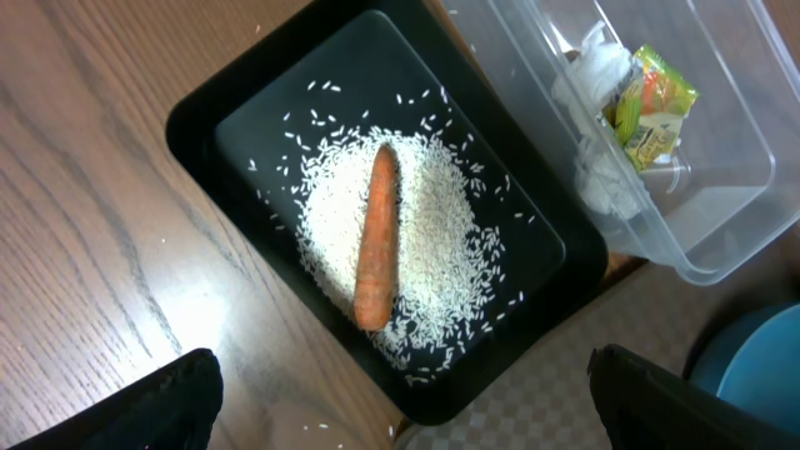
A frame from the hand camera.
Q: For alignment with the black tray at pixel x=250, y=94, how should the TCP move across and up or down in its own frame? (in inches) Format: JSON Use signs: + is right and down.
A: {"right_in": -4.2, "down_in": -1.2}
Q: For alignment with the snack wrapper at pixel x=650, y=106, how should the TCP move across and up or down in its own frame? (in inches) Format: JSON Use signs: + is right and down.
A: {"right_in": 6.7, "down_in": -0.9}
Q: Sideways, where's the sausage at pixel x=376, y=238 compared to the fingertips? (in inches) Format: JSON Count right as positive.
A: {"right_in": -0.7}
